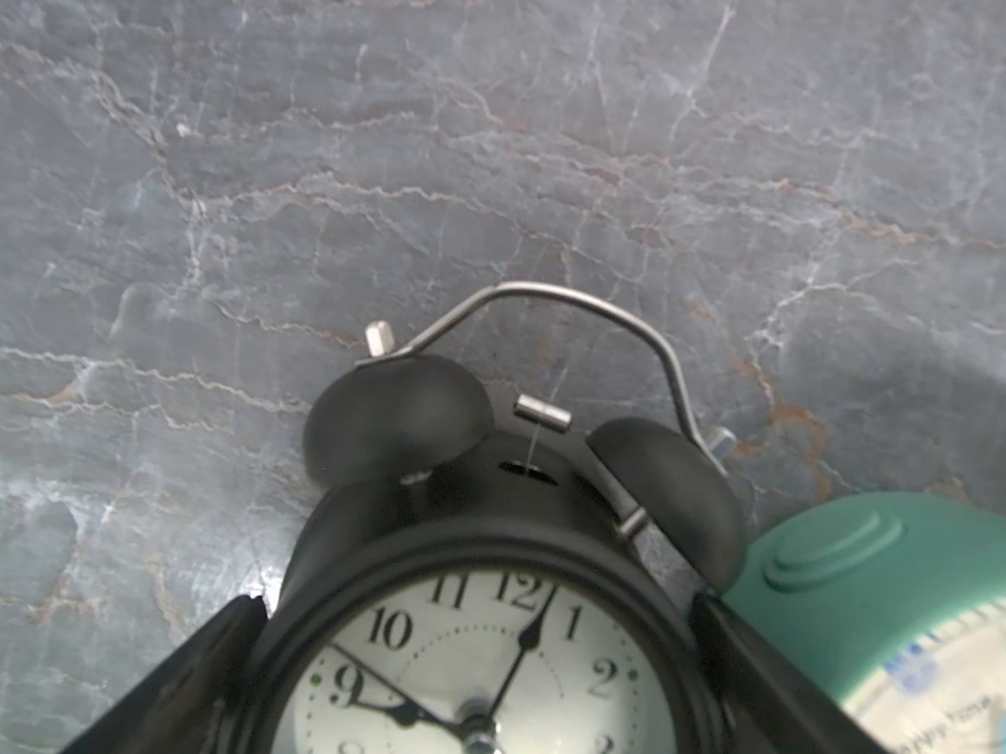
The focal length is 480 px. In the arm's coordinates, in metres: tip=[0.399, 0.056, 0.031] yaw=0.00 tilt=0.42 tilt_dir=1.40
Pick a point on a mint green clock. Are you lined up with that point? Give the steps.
Mint green clock: pixel (981, 635)
Going straight down, the gripper lands at: (477, 612)
Offset right in the image ≈ 0.101 m
Offset up in the image ≈ -0.006 m
Image right, in the arm's axes = (cos(yaw), sin(yaw)) = (cos(0.00), sin(0.00)) = (1.000, 0.000)
Image up, in the arm's axes = (-sin(yaw), cos(yaw)) = (0.000, 1.000)
Move = offset right × image right + offset up × image up = 0.101 × (1.000, 0.000) + (-0.006) × (0.000, 1.000) = (0.101, -0.006) m
Target = tip + move = (0.399, 0.056) + (0.101, -0.006) = (0.500, 0.050) m
Distance to move = √(0.101² + (-0.006)²) = 0.101 m
Lined up (within 0.02 m)? 0.101 ≥ 0.02, so no
